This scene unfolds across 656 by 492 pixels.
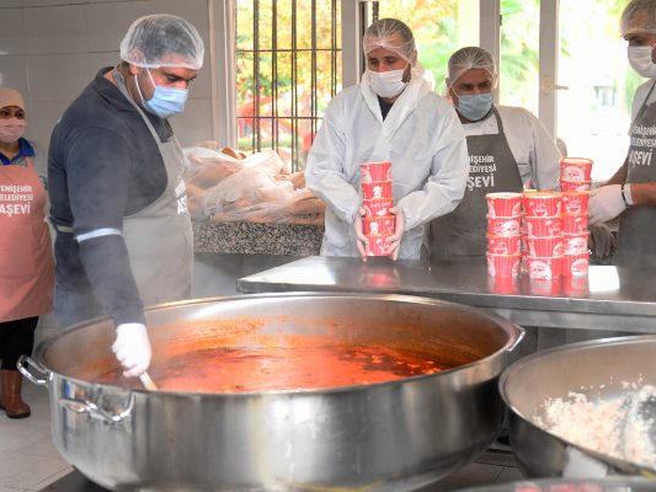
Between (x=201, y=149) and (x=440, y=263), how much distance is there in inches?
85.9

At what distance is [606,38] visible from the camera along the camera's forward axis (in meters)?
4.44

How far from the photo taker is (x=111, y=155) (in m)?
2.17

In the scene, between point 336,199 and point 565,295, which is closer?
point 565,295

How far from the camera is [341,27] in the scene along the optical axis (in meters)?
4.85

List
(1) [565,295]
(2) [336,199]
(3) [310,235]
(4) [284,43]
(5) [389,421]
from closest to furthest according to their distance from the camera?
(5) [389,421]
(1) [565,295]
(2) [336,199]
(3) [310,235]
(4) [284,43]

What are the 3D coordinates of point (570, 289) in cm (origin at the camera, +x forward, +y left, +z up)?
(226, -60, -11)

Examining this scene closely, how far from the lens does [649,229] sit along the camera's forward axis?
319 centimetres

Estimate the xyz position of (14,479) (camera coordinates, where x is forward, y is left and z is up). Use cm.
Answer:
(388, 133, -99)

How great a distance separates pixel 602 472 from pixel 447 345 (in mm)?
817

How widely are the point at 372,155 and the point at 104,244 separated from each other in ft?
5.05

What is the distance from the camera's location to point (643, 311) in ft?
6.85

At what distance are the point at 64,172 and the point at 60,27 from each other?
3.03 m

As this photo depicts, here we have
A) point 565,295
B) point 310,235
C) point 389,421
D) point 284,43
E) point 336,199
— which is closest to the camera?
point 389,421

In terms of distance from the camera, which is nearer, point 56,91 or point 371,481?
point 371,481

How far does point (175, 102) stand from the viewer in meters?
2.54

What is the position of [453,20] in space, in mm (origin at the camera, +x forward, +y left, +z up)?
(4711, -643, 1156)

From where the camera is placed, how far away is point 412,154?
10.9 feet

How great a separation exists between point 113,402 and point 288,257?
112 inches

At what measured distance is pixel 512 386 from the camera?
63.2 inches

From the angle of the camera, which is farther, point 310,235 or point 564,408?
point 310,235

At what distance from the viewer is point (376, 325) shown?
214cm

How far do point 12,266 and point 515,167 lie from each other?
96.9 inches
